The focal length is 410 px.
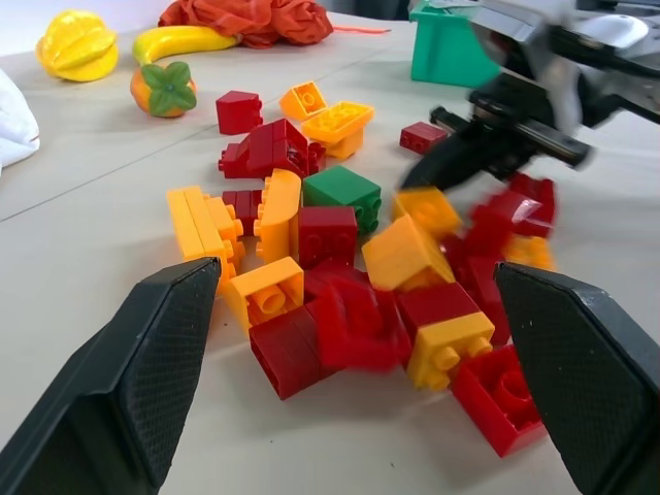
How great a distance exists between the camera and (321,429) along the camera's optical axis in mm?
155

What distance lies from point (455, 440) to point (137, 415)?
128 mm

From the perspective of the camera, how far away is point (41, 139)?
0.342 m

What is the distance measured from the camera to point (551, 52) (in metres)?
0.213

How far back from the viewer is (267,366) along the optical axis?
0.165 meters

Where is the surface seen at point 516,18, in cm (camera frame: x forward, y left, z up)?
(20.0, -9.3, 11.6)

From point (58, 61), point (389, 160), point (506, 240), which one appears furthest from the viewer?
point (58, 61)

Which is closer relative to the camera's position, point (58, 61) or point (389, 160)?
point (389, 160)

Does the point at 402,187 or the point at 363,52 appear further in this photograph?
the point at 363,52

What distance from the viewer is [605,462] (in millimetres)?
64

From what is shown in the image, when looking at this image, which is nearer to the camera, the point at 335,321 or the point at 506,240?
the point at 335,321

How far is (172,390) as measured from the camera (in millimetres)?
72

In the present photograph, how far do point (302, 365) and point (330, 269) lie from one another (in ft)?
0.190

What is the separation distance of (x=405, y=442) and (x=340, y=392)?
3.2 centimetres

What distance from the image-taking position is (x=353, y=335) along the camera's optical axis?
6.25 inches

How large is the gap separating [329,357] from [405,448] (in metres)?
0.043

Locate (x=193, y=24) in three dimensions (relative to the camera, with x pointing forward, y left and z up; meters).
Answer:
(0.591, 0.197, 0.330)

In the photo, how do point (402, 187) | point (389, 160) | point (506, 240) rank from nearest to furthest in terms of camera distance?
point (506, 240)
point (402, 187)
point (389, 160)

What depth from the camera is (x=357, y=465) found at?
145 mm

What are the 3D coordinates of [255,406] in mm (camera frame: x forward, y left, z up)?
(162, 29, -63)

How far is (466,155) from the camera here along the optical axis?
0.252 metres

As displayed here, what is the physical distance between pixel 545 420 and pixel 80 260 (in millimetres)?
237

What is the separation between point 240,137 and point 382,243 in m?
0.219
